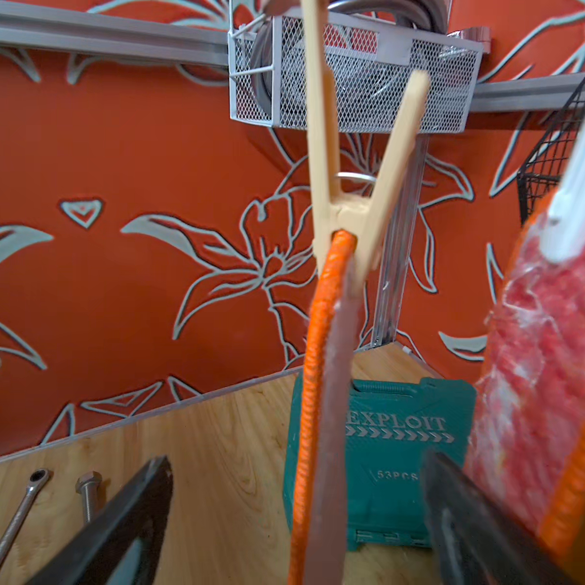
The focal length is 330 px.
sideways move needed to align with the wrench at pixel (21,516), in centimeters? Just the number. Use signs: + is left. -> +27.6
